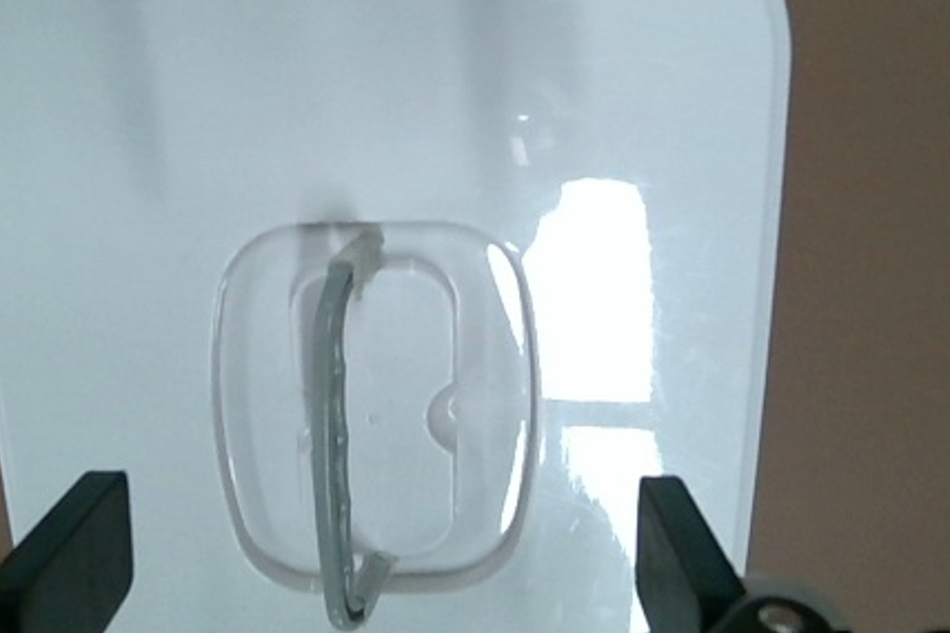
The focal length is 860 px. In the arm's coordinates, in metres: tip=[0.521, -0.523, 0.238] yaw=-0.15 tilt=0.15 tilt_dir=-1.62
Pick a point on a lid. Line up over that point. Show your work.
Lid: at (374, 247)
Spot straight below the gripper: (397, 334)
Offset right in the image ≈ -0.006 m
Offset up in the image ≈ 0.026 m
Image right, in the arm's axes = (cos(yaw), sin(yaw)) = (cos(-0.15), sin(-0.15)) = (0.989, -0.149)
Image up, in the arm's axes = (-sin(yaw), cos(yaw)) = (0.149, 0.989)
Move = offset right × image right + offset up × image up = -0.006 × (0.989, -0.149) + 0.026 × (0.149, 0.989) = (-0.002, 0.027) m
Target = tip + move = (0.521, -0.523) + (-0.002, 0.027) = (0.519, -0.496) m
Length of the move = √((-0.002)² + 0.027²) = 0.027 m
Already lined up (within 0.02 m)? 0.027 ≥ 0.02, so no
